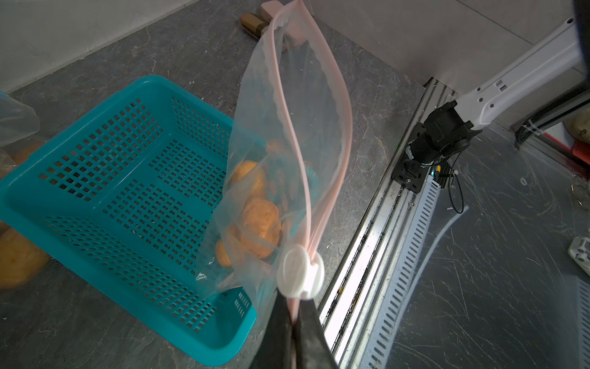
Does point x=67, y=164 lie farther from the camera than the white slider at x=299, y=274? (Y/N)
Answer:
Y
What's the straight distance from the white slider at x=299, y=274 over to point x=512, y=17? Answer in cm.
Answer:
~76.5 cm
Identify whichever of point x=512, y=17 and point x=108, y=272 lies farther from the camera.
Answer:
point x=512, y=17
Point x=466, y=323 to point x=476, y=313, how far? Answer in cm.
Answer:
~3.3 cm
Distance of point x=466, y=323 from the lens? Answer in cm.
Answer:
~37.9 cm
More than 27 cm between the camera and point x=380, y=315? (Y/N)
Answer:
Y
Point x=458, y=299 is how far from the camera? Answer in cm.
Answer:
~39.4 cm
